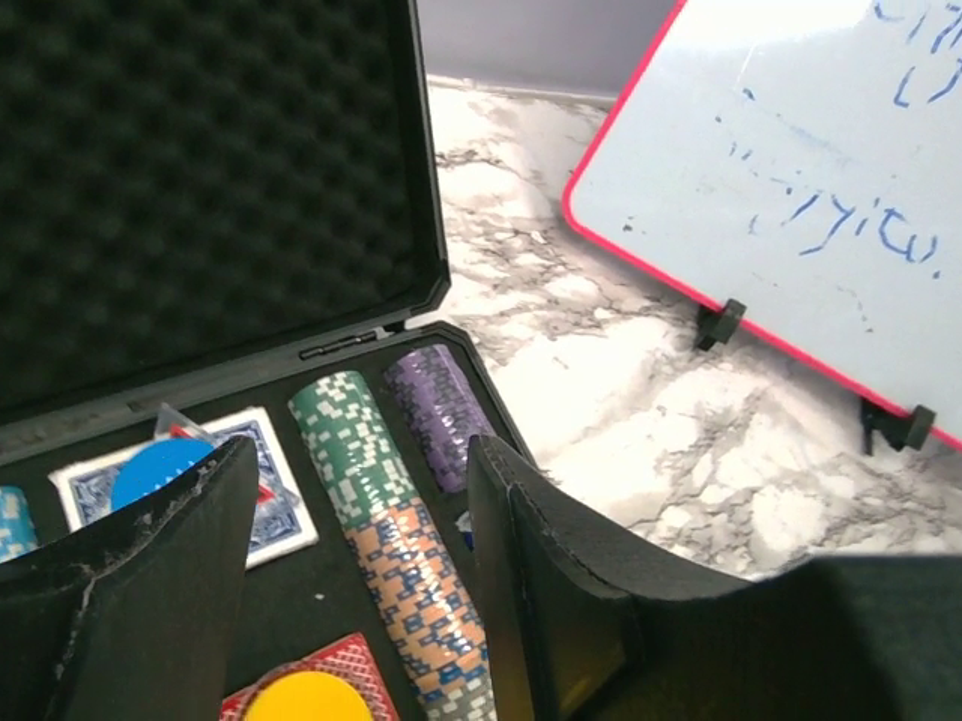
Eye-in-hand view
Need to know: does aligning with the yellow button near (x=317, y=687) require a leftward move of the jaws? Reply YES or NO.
YES

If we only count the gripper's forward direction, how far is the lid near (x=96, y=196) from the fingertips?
15.7 cm

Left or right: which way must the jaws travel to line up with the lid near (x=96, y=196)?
left

